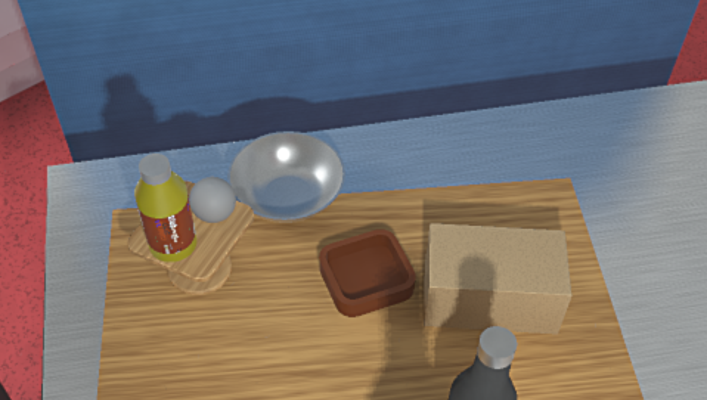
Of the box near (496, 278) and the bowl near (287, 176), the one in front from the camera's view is the box.
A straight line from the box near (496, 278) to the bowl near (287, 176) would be 322mm long.
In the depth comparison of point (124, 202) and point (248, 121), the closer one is point (124, 202).
